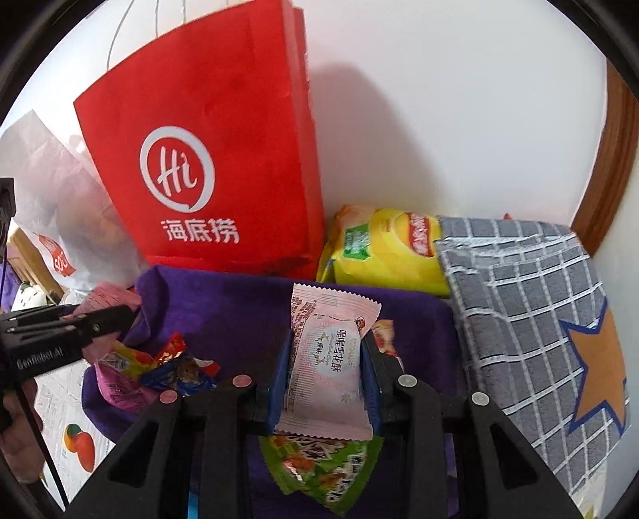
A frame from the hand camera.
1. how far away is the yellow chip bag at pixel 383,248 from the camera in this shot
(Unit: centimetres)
Roughly 24.6 cm from the viewpoint.
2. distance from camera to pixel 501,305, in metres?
The depth is 0.201 m.
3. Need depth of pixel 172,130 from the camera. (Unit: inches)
It's 5.4 in away.
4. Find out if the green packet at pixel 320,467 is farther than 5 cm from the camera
yes
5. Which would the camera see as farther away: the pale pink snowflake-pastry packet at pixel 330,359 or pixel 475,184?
It would be pixel 475,184.
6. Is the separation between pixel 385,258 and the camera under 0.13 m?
no
